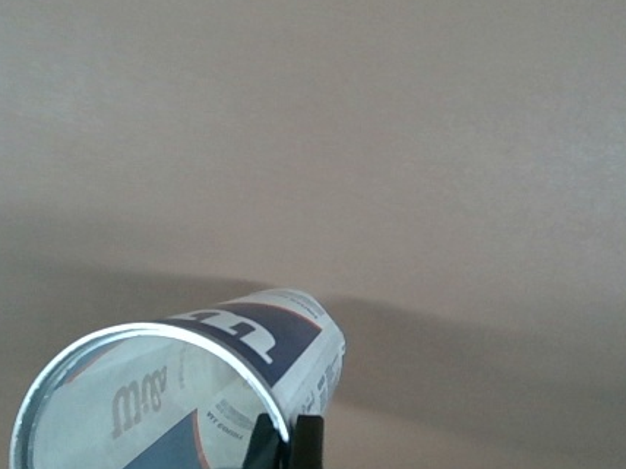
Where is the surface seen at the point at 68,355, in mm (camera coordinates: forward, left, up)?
(163, 71, -35)

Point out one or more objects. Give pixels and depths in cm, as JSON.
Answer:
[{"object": "tennis can", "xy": [167, 418], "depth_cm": 21.5}]

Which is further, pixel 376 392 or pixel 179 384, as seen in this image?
pixel 376 392

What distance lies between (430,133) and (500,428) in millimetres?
213

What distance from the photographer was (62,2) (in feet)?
1.272

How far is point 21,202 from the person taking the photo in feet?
1.303

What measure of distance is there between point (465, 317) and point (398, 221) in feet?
0.269

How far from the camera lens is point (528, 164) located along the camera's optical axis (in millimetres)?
381

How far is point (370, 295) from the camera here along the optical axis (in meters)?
0.391

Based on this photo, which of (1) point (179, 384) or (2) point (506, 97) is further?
(2) point (506, 97)

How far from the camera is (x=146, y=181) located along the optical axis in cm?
39.2

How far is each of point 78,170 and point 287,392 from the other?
0.294 meters

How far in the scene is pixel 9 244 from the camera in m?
0.399

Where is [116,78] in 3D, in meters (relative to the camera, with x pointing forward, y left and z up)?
(0.389, 0.133, 0.106)

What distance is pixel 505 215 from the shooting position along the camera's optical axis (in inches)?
15.10

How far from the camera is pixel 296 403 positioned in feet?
0.541

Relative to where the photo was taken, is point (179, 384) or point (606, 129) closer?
point (179, 384)

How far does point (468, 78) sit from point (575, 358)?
20.7 centimetres
